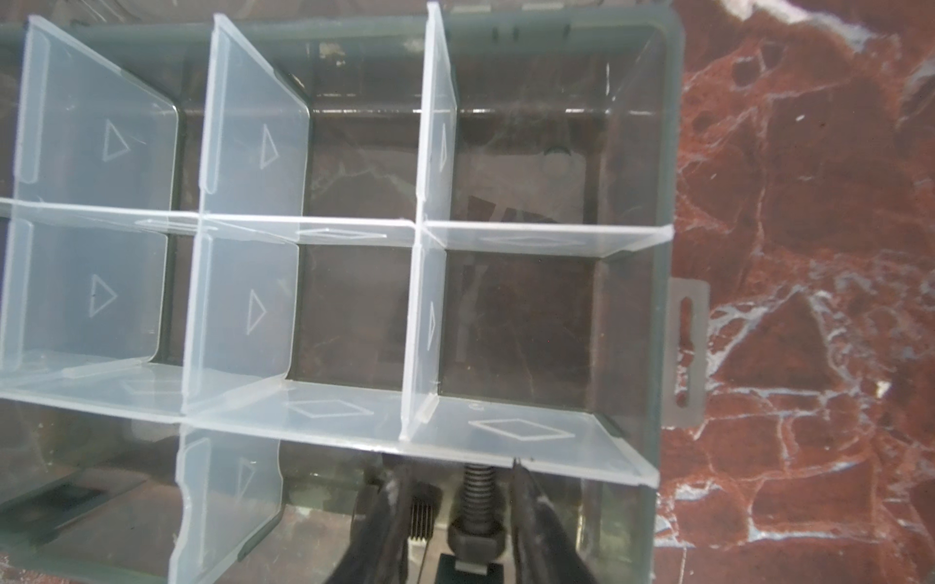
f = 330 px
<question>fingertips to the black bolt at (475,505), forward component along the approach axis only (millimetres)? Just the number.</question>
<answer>23</answer>
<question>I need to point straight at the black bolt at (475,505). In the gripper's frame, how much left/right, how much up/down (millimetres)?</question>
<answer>10 right, 47 down</answer>
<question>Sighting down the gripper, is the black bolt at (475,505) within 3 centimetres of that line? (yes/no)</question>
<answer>No.</answer>
